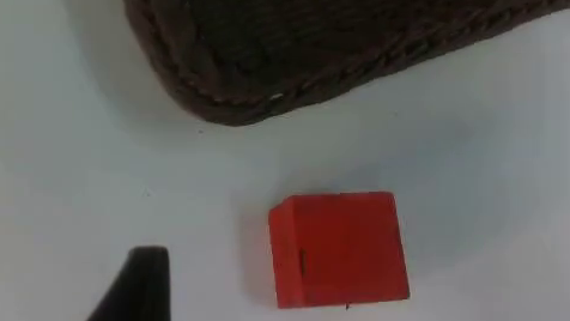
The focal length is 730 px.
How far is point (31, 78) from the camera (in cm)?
38.7
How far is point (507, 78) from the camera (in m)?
0.42
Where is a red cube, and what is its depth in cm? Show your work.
Location: (339, 249)
Edges: (272, 257), (402, 241)
Size in the image = √((402 - 272)² + (257 - 241)²) = 131 px
Physical size ≈ 6.4 cm
Distance = focal length · physical size / size in the image = 730 · 6.4 / 131 = 35.7 cm
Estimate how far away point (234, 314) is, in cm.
36.3
